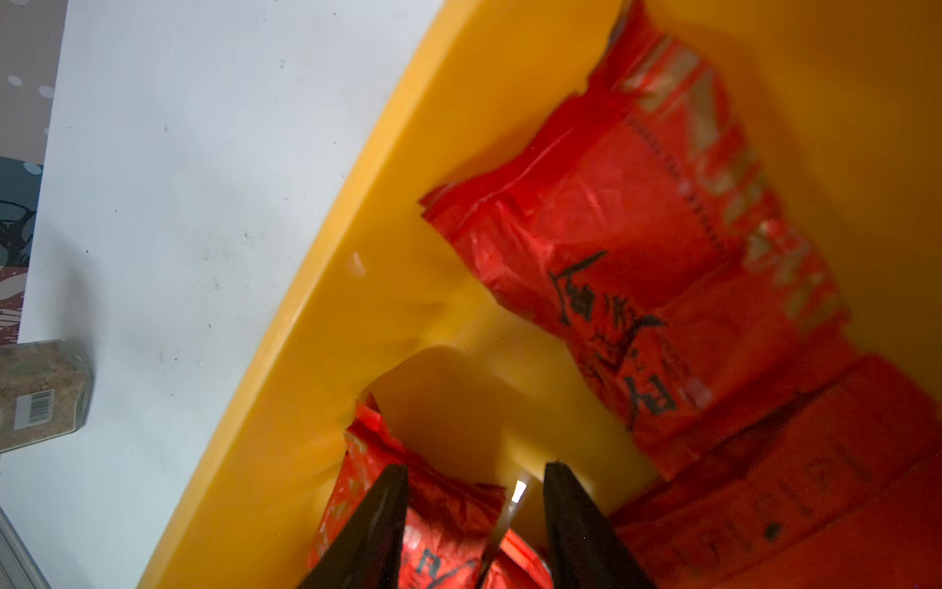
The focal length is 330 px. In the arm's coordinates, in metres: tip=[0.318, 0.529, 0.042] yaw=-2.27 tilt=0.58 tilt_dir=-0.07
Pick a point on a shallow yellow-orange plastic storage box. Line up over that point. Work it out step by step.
Shallow yellow-orange plastic storage box: pixel (466, 366)
Going straight down, the gripper lands at: (497, 444)
Offset right in the image: about -0.011 m
Offset up in the image: about 0.024 m
Image right, in the arm's axes = (cos(yaw), sin(yaw)) = (cos(-2.27), sin(-2.27)) = (-0.644, -0.765)
Image up, in the arm's axes = (-sin(yaw), cos(yaw)) = (0.765, -0.644)
Move = offset right * image right + offset up * image up = -0.011 * (-0.644, -0.765) + 0.024 * (0.765, -0.644) = (0.025, -0.007) m
Target = tip + move = (0.318, 0.529) + (0.025, -0.007) = (0.343, 0.522) m
Length of the move = sqrt(0.025^2 + (-0.007)^2) = 0.026 m
Already lined up (within 0.02 m)? 0.026 >= 0.02, so no
